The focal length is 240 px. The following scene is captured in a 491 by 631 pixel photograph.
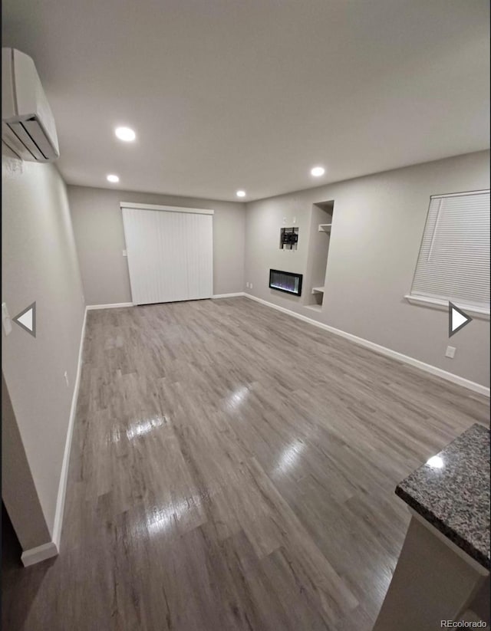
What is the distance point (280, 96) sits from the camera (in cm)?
145

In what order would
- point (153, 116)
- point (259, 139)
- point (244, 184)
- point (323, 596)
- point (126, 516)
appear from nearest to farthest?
point (323, 596)
point (126, 516)
point (153, 116)
point (259, 139)
point (244, 184)

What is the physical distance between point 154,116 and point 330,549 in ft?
9.17

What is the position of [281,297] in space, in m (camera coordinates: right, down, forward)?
(0.75, -0.36, 5.01)

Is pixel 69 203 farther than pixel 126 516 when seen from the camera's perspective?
Yes

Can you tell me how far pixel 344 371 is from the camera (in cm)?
275

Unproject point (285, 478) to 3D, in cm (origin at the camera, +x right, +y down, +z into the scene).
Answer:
(25, 101, 150)

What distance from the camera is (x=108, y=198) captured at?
4410 millimetres

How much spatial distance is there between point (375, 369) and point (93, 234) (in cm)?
502

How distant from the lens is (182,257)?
521 centimetres

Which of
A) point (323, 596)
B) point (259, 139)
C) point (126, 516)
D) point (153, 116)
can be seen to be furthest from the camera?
point (259, 139)

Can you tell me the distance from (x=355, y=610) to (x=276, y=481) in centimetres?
59

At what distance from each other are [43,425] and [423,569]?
5.15ft

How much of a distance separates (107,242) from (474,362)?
5.32 meters

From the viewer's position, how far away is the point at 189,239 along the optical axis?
518 cm

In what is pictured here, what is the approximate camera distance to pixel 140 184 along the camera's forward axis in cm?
388

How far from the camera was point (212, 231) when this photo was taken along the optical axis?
5.35 m

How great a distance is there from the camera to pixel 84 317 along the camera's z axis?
412cm

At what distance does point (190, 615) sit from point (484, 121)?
5.37ft

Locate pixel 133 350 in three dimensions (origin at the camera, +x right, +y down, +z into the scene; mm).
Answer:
(-1457, 458, 3143)

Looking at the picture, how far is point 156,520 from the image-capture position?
1.26 meters

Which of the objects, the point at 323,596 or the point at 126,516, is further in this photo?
the point at 126,516

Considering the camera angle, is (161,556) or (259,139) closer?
(161,556)
